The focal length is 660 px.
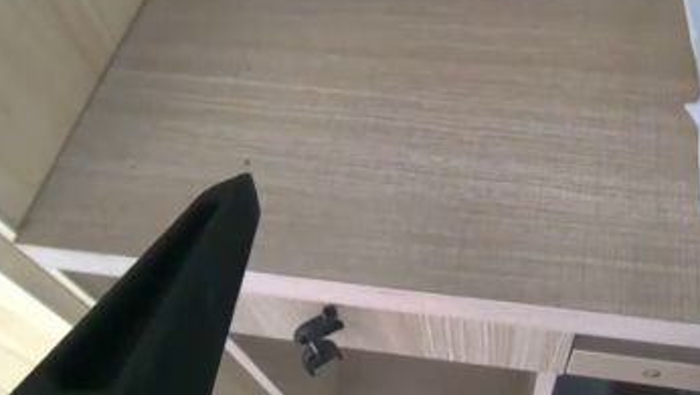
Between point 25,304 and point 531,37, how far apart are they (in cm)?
34.3

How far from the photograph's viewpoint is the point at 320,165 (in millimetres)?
371

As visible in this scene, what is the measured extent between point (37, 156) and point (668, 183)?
0.34 meters

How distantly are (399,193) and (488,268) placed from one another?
2.53 inches

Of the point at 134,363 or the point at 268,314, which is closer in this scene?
the point at 134,363

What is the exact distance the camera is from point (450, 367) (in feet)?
2.78

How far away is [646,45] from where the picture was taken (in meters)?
0.38

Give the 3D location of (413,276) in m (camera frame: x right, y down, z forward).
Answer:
(0.032, 0.039, 0.325)

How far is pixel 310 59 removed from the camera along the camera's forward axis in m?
0.41

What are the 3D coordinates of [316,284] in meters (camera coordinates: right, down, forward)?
(-0.016, 0.044, 0.337)

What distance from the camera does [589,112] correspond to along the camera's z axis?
1.180 feet

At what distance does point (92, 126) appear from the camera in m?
0.41

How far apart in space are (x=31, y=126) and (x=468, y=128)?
23.7cm

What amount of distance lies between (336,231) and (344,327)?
2.63 inches

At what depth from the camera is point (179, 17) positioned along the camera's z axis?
17.90 inches

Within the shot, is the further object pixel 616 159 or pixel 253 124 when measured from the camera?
pixel 253 124

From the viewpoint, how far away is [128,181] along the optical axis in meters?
0.39

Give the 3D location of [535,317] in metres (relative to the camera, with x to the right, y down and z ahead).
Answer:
(0.091, 0.059, 0.315)

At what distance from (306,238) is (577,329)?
0.15 m

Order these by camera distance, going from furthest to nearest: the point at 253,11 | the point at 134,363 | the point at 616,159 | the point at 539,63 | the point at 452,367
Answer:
the point at 452,367
the point at 253,11
the point at 539,63
the point at 616,159
the point at 134,363

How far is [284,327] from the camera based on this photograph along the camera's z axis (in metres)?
0.42

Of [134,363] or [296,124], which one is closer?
[134,363]

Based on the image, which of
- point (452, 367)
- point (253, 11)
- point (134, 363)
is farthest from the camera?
point (452, 367)
